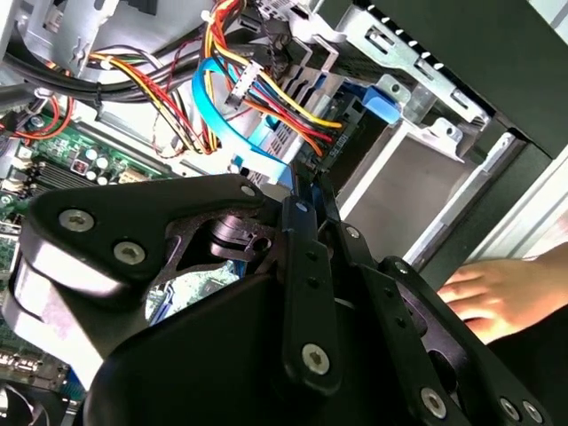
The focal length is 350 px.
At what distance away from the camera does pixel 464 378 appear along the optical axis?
0.090 m

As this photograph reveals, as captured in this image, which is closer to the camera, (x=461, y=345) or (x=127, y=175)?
(x=461, y=345)

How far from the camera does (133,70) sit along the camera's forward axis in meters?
0.213

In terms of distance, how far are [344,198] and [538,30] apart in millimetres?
105

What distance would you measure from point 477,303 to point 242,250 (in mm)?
377

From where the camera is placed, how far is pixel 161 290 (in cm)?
34.0

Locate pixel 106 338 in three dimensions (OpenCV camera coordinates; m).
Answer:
(-0.033, 0.024, 0.066)

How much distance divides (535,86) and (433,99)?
1.60 inches

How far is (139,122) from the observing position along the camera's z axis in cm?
28.7

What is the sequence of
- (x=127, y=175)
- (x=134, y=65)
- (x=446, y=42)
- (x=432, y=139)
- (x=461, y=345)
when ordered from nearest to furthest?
(x=461, y=345) < (x=446, y=42) < (x=432, y=139) < (x=134, y=65) < (x=127, y=175)

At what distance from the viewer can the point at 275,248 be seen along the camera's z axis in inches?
4.07

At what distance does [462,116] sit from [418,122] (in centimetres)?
2.0

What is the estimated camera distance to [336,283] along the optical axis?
0.110 metres

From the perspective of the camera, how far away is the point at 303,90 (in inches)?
8.12

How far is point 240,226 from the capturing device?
108 millimetres

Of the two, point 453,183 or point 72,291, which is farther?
point 453,183

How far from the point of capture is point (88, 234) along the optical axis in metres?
0.069

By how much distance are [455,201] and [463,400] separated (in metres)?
0.111

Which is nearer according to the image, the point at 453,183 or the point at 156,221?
the point at 156,221

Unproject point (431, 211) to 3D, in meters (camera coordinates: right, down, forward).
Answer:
(0.088, 0.000, 0.208)

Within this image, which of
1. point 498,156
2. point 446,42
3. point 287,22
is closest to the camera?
point 446,42

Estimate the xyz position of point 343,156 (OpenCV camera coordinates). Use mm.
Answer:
(30, -26, 171)

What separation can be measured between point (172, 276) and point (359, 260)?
0.057 meters
